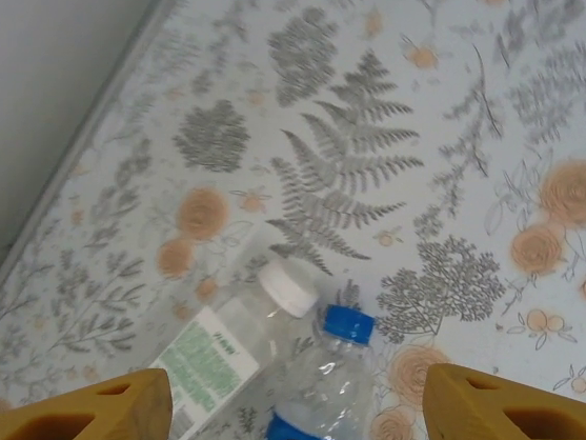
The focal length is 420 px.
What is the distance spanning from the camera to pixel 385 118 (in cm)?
28.7

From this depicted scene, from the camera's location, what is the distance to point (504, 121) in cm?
26.6

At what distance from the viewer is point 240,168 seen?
313 millimetres

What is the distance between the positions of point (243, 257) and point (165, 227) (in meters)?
0.07

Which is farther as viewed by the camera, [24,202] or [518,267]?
[24,202]

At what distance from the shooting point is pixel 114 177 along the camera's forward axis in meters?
0.34

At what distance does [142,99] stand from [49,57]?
87 mm

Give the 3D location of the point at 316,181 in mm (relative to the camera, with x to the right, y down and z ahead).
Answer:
(16, -27, 296)

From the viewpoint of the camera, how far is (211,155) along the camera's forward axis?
0.32 metres

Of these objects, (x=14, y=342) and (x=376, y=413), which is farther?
(x=14, y=342)

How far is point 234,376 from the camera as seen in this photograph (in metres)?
0.26

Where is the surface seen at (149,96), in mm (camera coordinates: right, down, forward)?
(-118, -102, 341)

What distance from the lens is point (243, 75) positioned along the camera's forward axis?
1.048 feet

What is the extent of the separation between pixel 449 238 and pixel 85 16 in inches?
13.53

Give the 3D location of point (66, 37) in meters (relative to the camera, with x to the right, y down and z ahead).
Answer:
(-0.190, -0.153, 0.348)

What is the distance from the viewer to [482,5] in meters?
0.28

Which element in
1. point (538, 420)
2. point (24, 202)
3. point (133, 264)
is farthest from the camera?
point (24, 202)

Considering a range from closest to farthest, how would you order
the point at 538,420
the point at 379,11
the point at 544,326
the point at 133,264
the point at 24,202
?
the point at 538,420 → the point at 544,326 → the point at 379,11 → the point at 133,264 → the point at 24,202

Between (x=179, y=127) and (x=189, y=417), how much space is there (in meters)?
0.21

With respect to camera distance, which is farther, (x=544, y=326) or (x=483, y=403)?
(x=544, y=326)

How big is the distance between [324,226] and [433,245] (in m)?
0.07

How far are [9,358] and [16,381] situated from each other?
21mm

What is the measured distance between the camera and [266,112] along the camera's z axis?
311mm
